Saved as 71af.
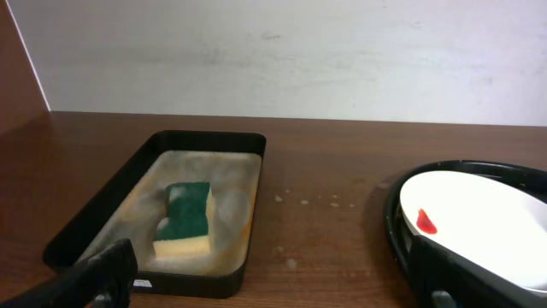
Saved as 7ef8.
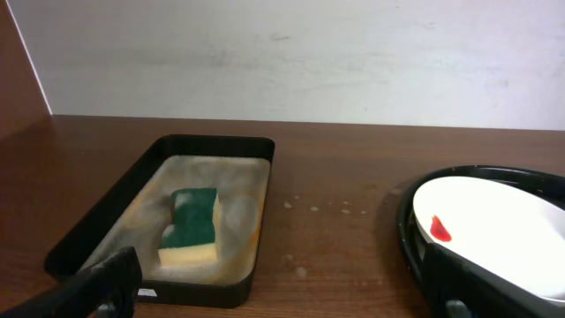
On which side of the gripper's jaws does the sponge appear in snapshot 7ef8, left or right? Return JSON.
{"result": "left"}
